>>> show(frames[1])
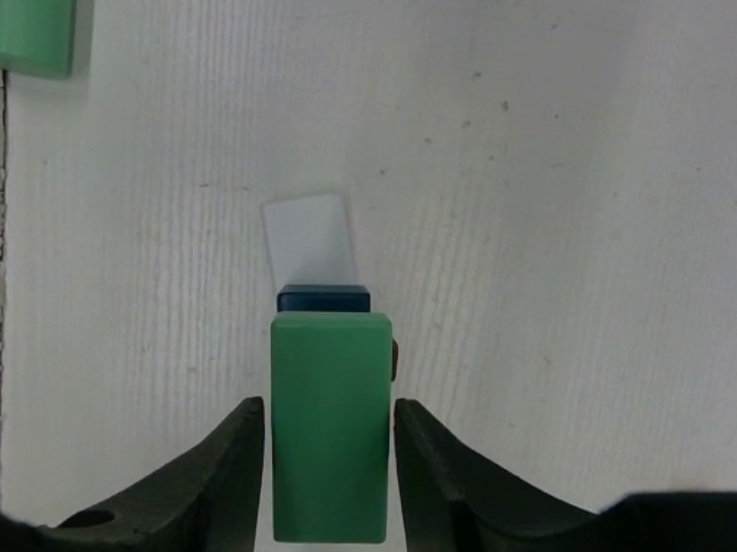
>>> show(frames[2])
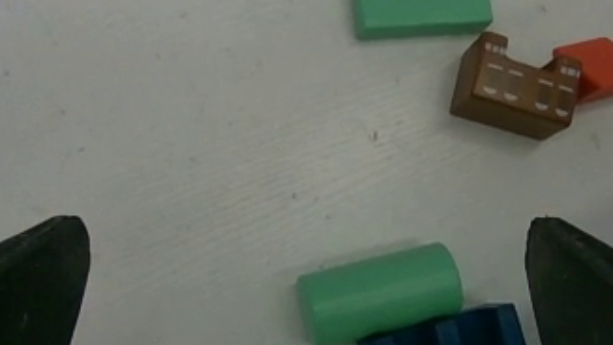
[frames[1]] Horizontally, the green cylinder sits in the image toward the left.
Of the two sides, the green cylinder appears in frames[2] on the right.
